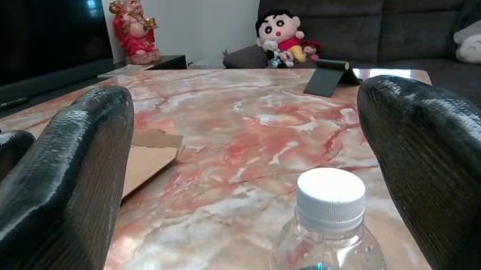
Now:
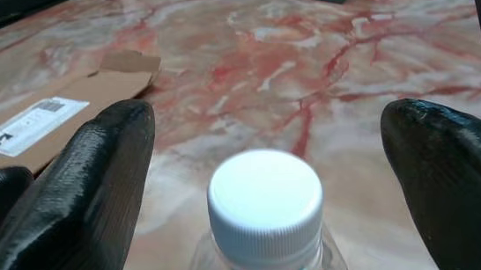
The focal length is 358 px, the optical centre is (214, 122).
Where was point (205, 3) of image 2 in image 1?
[211, 93]
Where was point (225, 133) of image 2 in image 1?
[246, 196]
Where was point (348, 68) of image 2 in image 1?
[342, 147]
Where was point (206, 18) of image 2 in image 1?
[214, 106]
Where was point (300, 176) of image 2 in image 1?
[349, 180]
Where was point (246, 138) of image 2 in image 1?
[265, 200]
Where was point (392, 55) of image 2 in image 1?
hidden
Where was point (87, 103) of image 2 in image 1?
hidden
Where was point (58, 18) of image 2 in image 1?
hidden
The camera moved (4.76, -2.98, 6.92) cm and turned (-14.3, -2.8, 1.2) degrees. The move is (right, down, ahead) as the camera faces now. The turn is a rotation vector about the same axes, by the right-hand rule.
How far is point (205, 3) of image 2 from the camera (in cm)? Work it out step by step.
Same point in image 1: (211, 93)
Lens distortion: small
Without the rotation = (211, 93) rotated by (14.3, 2.8, -1.2) degrees = (227, -1)
Parallax in x = 227 − 205 = 22 px
Pixels from centre = 227 − 214 = 13 px
Depth = (focal length × move right − pixels from centre × move ahead) / parallax = (358 × 4.76 − 13 × 6.92) / 22 = (1704.08 − 89.96) / 22 = 1614.12 / 22 = 73.4 cm
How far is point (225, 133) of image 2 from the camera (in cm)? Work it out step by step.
Same point in image 1: (246, 196)
Lens distortion: small
Without the rotation = (246, 196) rotated by (14.3, 2.8, -1.2) degrees = (264, 105)
Parallax in x = 264 − 225 = 39 px
Pixels from centre = 264 − 214 = 50 px
Depth = (focal length × move right − pixels from centre × move ahead) / parallax = (358 × 4.76 − 50 × 6.92) / 39 = (1704.08 − 346) / 39 = 1358.08 / 39 = 34.8 cm
